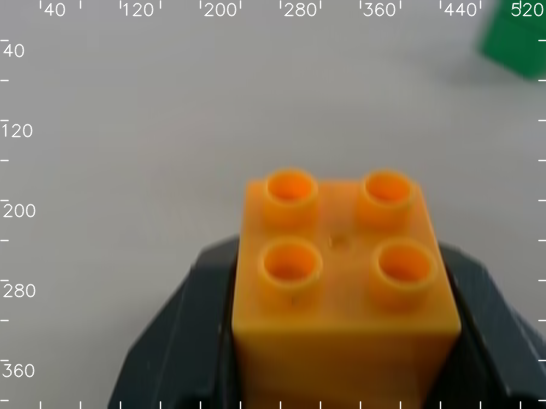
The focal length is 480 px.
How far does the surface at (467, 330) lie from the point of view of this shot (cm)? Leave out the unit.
6.4
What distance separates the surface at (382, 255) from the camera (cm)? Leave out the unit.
6.8
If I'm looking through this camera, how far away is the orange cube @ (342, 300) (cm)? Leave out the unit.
6.7
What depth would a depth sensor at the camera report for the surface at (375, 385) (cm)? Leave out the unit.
7.2
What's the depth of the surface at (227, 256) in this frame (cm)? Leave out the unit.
8.0
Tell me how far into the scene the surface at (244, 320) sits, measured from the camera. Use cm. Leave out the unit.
6.4
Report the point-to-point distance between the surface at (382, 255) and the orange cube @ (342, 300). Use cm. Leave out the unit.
0.9
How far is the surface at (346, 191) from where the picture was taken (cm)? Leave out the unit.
8.5
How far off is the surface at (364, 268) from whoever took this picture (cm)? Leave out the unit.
7.1
